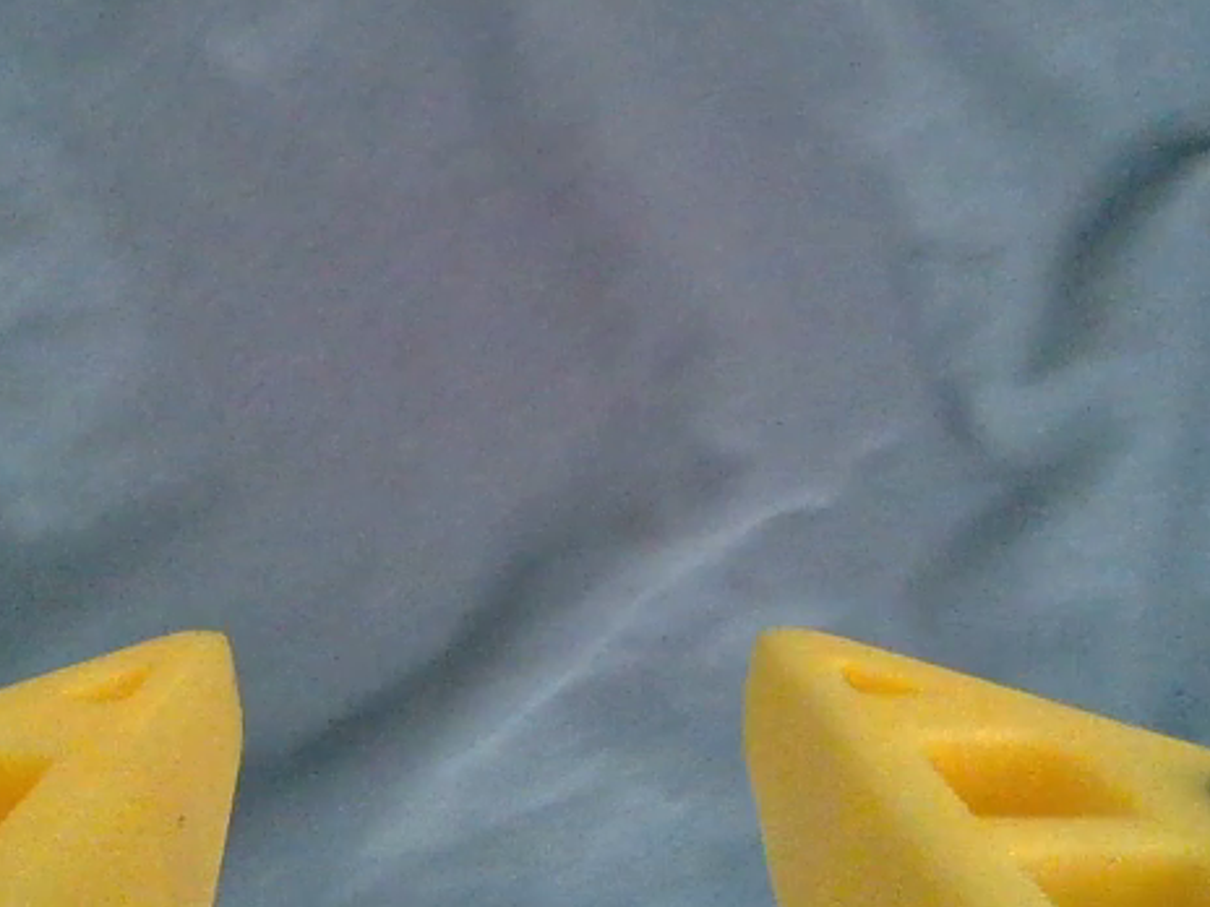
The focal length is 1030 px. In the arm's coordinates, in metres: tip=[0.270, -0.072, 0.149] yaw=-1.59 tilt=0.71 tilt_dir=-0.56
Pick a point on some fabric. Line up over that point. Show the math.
Fabric: at (501, 199)
Where the gripper would land: (242, 558)
Error right in the picture ≈ 0.057 m
Error up in the picture ≈ 0.079 m
Picture right, in the arm's axes = (cos(yaw), sin(yaw)) = (cos(-1.59), sin(-1.59)) = (-0.019, -1.000)
Picture up, in the arm's axes = (-sin(yaw), cos(yaw)) = (1.000, -0.019)
Move = error right × picture right + error up × picture up = 0.057 × (-0.019, -1.000) + 0.079 × (1.000, -0.019) = (0.078, -0.059) m
New position = tip + move = (0.270, -0.072) + (0.078, -0.059) = (0.348, -0.131) m
Length of the move = √(0.078² + (-0.059)²) = 0.098 m
Lined up before moving (within 0.02 m)? 0.098 ≥ 0.02, so no
